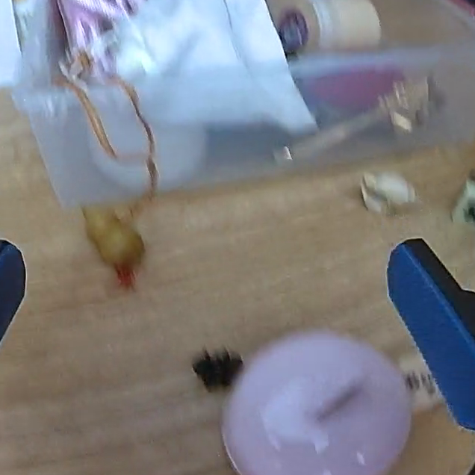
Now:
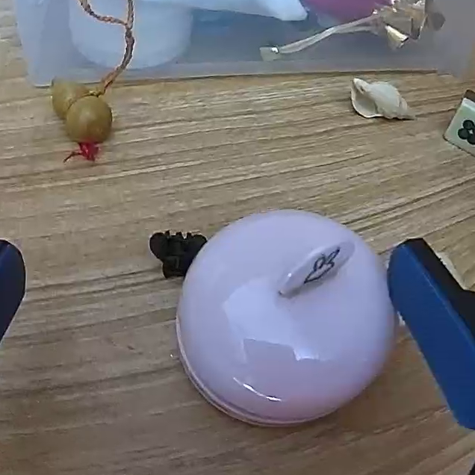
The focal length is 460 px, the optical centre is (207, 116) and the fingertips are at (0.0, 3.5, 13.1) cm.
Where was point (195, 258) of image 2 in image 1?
[235, 379]
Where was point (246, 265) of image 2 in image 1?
[280, 377]
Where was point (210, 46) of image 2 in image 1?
[226, 155]
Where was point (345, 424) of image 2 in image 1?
out of view
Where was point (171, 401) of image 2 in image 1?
out of view
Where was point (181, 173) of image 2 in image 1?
[212, 290]
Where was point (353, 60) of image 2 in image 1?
[361, 151]
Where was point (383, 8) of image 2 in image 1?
[387, 97]
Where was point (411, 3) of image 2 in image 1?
[413, 86]
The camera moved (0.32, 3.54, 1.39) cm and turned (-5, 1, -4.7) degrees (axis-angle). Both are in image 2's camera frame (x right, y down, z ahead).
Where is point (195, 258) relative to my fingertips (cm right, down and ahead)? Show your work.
Match in image 1: (235, 379)
Lens distortion: too large to triangulate
Depth: about 11.9 cm
Right of the camera = (x - centre x) * depth / focal length = (195 - 207) * 11.9 / 460 = -0.3 cm
Down from the camera = (y - centre y) * depth / focal length = (258 - 116) * 11.9 / 460 = 3.7 cm
From the fingertips = (right, down, depth) - fingertips = (-0.3, 3.7, 11.9) - (0.0, 3.5, 13.1) = (-0.3, 0.2, -1.2) cm
Between the fingers? yes
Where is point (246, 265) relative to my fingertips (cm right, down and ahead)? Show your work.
Match in image 1: (280, 377)
Lens distortion: too large to triangulate
Depth: about 11.2 cm
Right of the camera: about 1.0 cm
Down from the camera: about 3.8 cm
From the fingertips = (right, down, depth) - fingertips = (1.0, 3.8, 11.2) - (0.0, 3.5, 13.1) = (1.0, 0.3, -1.9) cm
Between the fingers? yes
